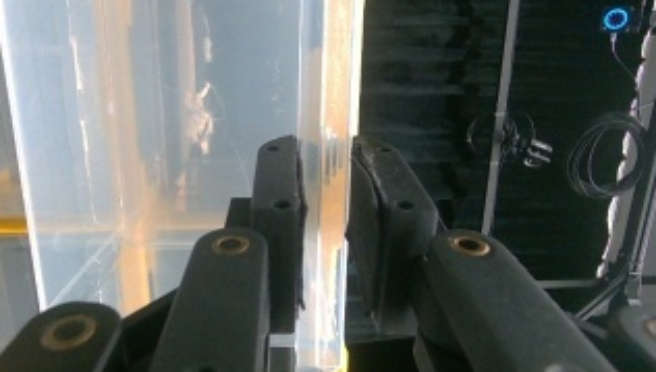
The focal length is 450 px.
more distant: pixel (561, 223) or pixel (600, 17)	pixel (561, 223)
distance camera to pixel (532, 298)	0.06 m
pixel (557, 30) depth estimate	2.17 m
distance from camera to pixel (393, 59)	2.11 m
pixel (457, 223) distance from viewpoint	2.36 m
